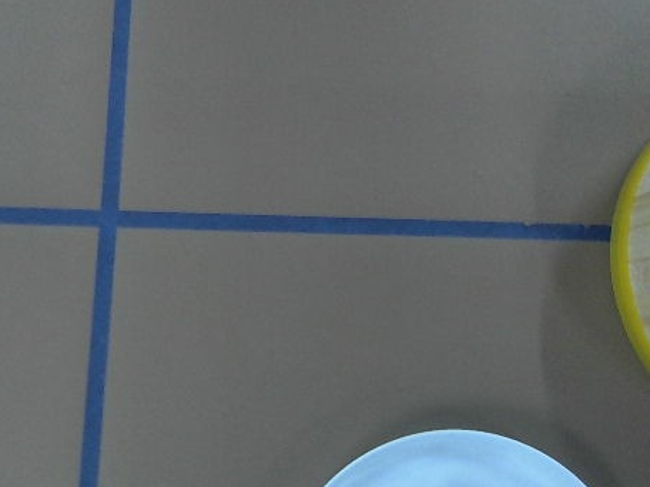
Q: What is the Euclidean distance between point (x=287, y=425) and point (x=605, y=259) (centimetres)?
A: 19.9
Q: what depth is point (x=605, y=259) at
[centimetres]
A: 37.9
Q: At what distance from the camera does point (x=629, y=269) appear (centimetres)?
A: 35.8
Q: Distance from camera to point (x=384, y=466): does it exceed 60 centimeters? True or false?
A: False.
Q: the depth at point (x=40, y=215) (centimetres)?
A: 36.2
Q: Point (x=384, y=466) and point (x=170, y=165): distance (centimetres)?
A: 20.1
